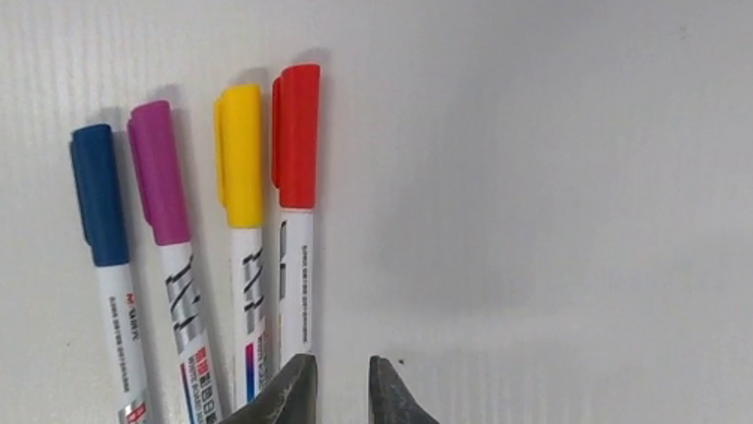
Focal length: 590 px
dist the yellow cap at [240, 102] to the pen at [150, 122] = 1 inch
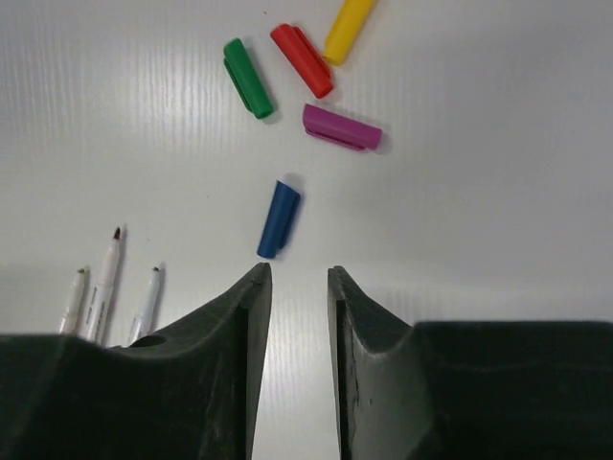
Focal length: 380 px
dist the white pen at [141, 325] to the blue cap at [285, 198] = 5 inches
